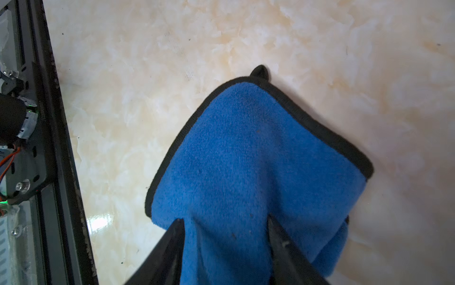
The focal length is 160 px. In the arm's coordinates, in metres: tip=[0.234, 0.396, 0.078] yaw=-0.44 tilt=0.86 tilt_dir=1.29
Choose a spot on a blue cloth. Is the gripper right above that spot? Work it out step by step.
Blue cloth: at (258, 172)
Going straight down, the gripper lands at: (222, 228)
Offset right in the image: about 0.023 m
Offset up in the image: about 0.029 m
Image right, in the arm's axes = (cos(yaw), sin(yaw)) = (cos(-0.44), sin(-0.44)) = (0.905, -0.426)
Image up, in the arm's axes = (-sin(yaw), cos(yaw)) = (0.426, 0.905)
Move = offset right * image right + offset up * image up = 0.023 * (0.905, -0.426) + 0.029 * (0.426, 0.905) = (0.033, 0.016) m
Goal = tip + move = (0.234, 0.396) + (0.033, 0.016) = (0.267, 0.412) m
Distance to move = sqrt(0.033^2 + 0.016^2) = 0.037 m
Lined up (within 0.02 m)? 0.037 >= 0.02, so no
